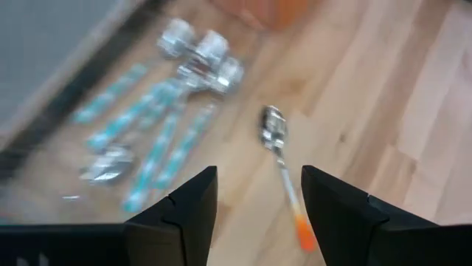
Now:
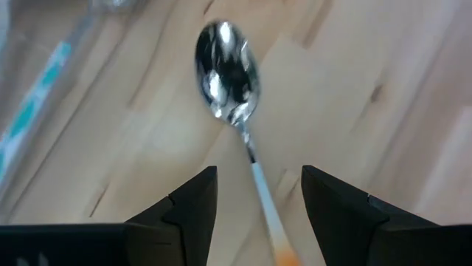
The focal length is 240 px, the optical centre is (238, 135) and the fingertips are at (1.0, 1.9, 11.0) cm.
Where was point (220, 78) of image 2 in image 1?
[269, 129]
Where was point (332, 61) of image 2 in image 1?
[320, 123]
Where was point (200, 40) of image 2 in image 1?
[261, 114]
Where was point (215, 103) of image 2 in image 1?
[265, 140]
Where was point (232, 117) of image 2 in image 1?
[273, 146]
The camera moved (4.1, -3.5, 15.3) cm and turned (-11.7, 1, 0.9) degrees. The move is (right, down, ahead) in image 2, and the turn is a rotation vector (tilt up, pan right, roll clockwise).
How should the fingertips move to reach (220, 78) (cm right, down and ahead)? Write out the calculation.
Match in image 1: (269, 129)
Lens distortion: small
Without the rotation = (269, 129) rotated by (11.7, -1, -0.9) degrees = (265, 79)
Parallax in x = 265 - 220 = 45 px
Pixels from centre = 265 - 238 = 27 px
Depth = (focal length * move right - pixels from centre * move ahead) / parallax = (240 * 4.1 - 27 * 15.3) / 45 = (984 - 413.1) / 45 = 570.9 / 45 = 12.7 cm
Right of the camera = (x - centre x) * depth / focal length = (220 - 238) * 12.7 / 240 = -1.0 cm
Down from the camera = (y - centre y) * depth / focal length = (78 - 135) * 12.7 / 240 = -3.0 cm
Offset = (right, down, depth) - fingertips = (-1.0, -3.0, 12.7) - (1.0, 1.9, 11.0) = (-2.0, -4.9, 1.7) cm
Between the fingers? no
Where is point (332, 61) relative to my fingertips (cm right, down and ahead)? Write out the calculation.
Match in image 1: (320, 123)
Lens distortion: small
Without the rotation = (320, 123) rotated by (11.7, -1, -0.9) degrees = (317, 72)
Parallax in x = 317 - 332 = -15 px
Pixels from centre = 317 - 238 = 79 px
Depth = (focal length * move right - pixels from centre * move ahead) / parallax = (240 * 4.1 - 79 * 15.3) / (-15) = (984 - 1208.7) / (-15) = -224.7 / (-15) = 15.0 cm
Right of the camera = (x - centre x) * depth / focal length = (332 - 238) * 15.0 / 240 = 5.9 cm
Down from the camera = (y - centre y) * depth / focal length = (61 - 135) * 15.0 / 240 = -4.6 cm
Offset = (right, down, depth) - fingertips = (5.9, -4.6, 15.0) - (1.0, 1.9, 11.0) = (4.9, -6.5, 4.0) cm
Between the fingers? no
